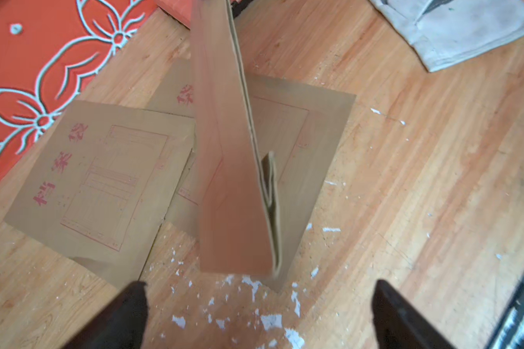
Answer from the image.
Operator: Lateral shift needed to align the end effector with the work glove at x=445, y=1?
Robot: Right 0.25 meters
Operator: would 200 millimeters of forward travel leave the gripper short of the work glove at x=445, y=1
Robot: Yes
